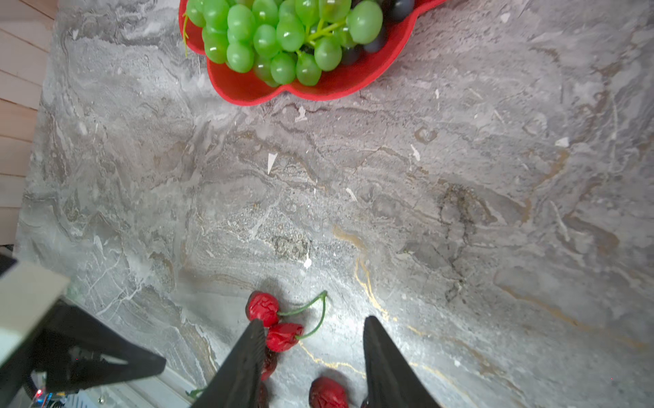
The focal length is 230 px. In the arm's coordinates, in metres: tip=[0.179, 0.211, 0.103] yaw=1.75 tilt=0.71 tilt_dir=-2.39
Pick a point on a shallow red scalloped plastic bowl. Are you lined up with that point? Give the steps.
Shallow red scalloped plastic bowl: pixel (244, 89)
Where the gripper would land, going straight down: (358, 282)
Error right in the image: about -0.075 m
Error up in the image: about 0.141 m
Image right, in the arm's axes = (cos(yaw), sin(yaw)) = (cos(1.75), sin(1.75)) = (-0.178, 0.984)
Image up, in the arm's axes = (-sin(yaw), cos(yaw)) = (-0.984, -0.178)
Move = error right * image right + error up * image up = -0.075 * (-0.178, 0.984) + 0.141 * (-0.984, -0.178) = (-0.125, -0.099) m
New position = tip + move = (0.179, 0.211) + (-0.125, -0.099) = (0.054, 0.112) m
Length of the move = sqrt((-0.125)^2 + (-0.099)^2) = 0.159 m
Lined up (within 0.02 m)? 0.159 >= 0.02, so no
